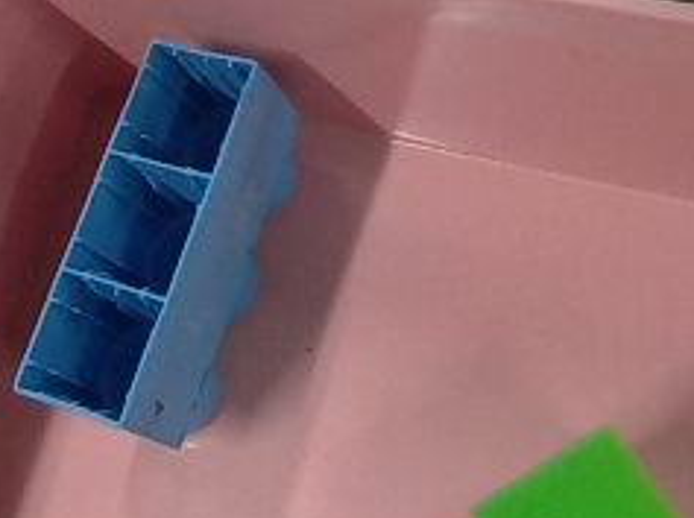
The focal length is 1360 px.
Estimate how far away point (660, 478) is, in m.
0.34
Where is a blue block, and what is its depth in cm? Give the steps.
Pixel: (206, 95)
Opposite edges: (106, 420), (233, 55)
Apparent span = √((233 − 106)² + (420 − 55)²) = 386 px
Real span ≈ 9.9 cm
Distance = focal length × real span / apparent span = 1360 × 9.9 / 386 = 34.9 cm
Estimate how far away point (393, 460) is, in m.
0.36
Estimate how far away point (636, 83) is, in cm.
29.7
